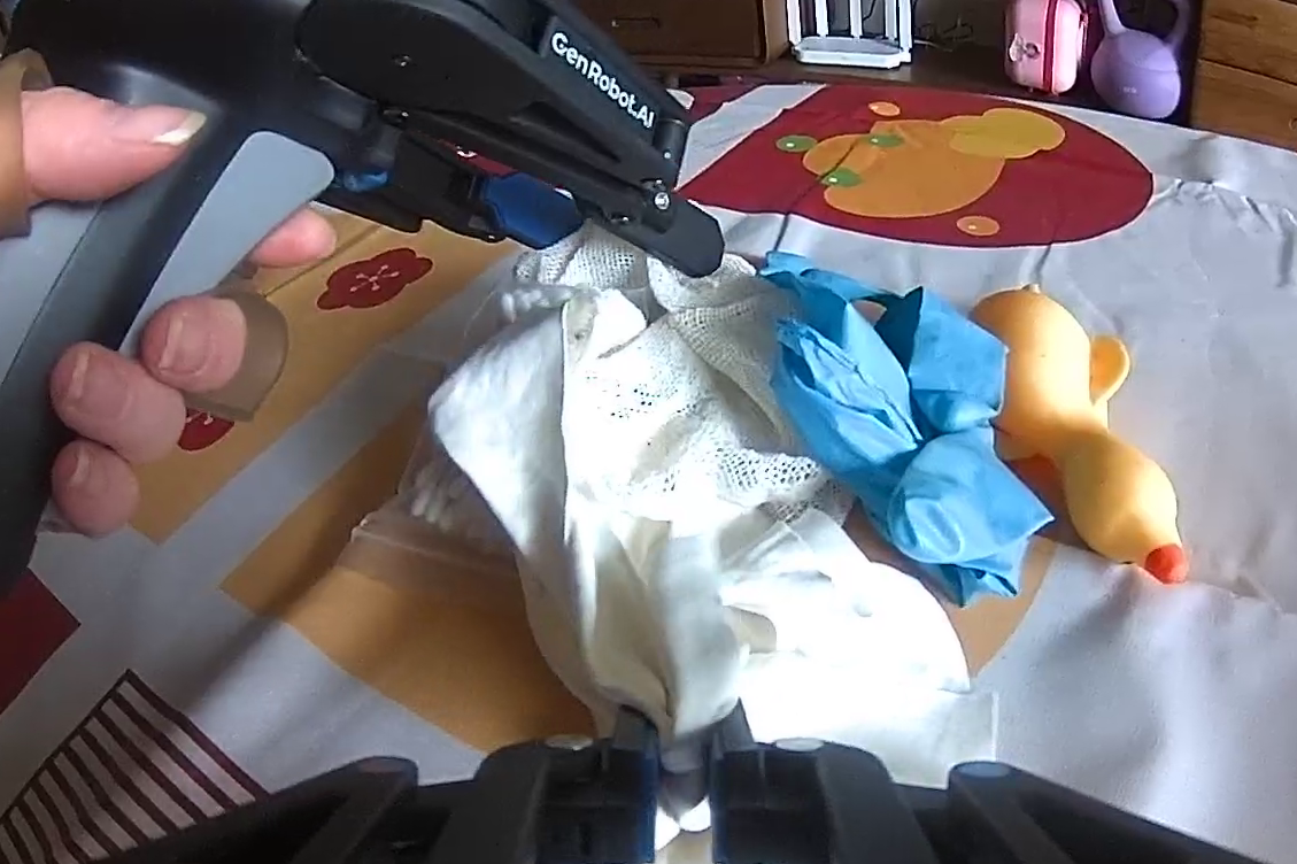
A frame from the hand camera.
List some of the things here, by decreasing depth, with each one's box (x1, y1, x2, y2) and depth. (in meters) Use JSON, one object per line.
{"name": "clear plastic bag", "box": [338, 424, 519, 609], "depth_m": 0.216}
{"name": "yellow rubber duck toy", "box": [971, 287, 1188, 584], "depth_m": 0.212}
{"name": "blue plastic glove", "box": [762, 253, 1051, 604], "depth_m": 0.188}

